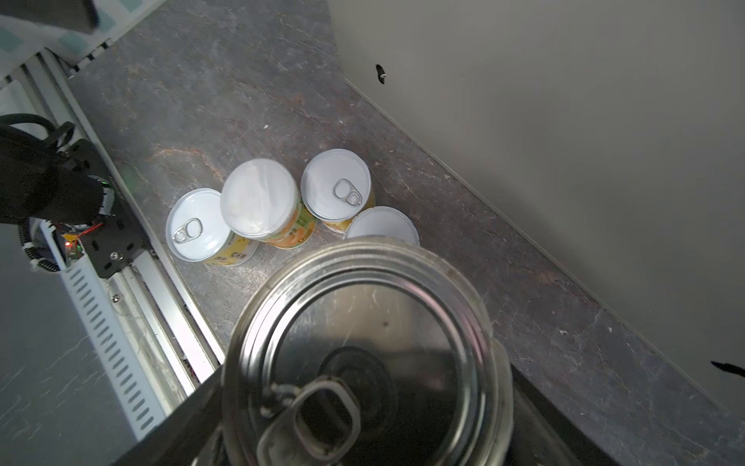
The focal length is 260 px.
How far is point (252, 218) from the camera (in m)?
0.251
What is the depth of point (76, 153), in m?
0.377
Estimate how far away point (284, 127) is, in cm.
36.4
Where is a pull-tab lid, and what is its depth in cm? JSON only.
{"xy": [198, 230], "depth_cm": 28.1}
